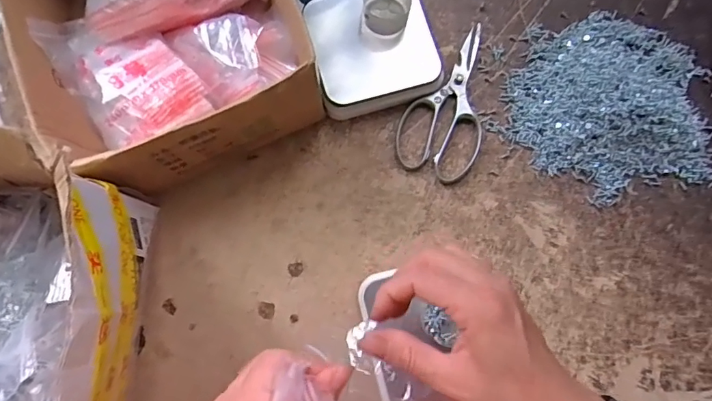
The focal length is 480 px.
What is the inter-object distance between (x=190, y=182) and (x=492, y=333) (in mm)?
405

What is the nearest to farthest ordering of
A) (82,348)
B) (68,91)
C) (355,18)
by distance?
(82,348), (68,91), (355,18)

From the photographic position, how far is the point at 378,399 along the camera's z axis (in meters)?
0.514

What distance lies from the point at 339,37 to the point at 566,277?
1.270ft

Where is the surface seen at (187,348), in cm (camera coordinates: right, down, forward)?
(-18.4, 16.2, 52.8)

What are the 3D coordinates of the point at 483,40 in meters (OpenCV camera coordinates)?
(0.161, -0.201, 0.609)

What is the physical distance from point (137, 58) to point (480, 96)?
0.398 meters

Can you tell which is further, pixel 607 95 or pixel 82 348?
pixel 607 95

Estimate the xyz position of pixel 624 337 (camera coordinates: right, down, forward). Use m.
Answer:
(0.297, 0.151, 0.533)

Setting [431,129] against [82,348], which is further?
[431,129]

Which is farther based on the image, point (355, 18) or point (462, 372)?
point (355, 18)

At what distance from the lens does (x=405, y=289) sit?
11.70 inches

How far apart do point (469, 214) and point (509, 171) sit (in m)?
0.072

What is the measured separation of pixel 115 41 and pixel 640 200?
639 millimetres

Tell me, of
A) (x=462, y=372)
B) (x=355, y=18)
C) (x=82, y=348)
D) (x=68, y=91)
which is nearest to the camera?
(x=462, y=372)

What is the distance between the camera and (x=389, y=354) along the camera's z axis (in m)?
0.287

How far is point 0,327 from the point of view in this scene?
421 millimetres

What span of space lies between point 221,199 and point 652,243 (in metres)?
0.501

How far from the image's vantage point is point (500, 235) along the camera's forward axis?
556 millimetres

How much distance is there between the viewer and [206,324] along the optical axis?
0.534 meters

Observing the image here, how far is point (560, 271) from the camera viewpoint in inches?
21.62

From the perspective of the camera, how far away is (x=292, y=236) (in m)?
0.555

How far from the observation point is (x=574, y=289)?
54.5 cm
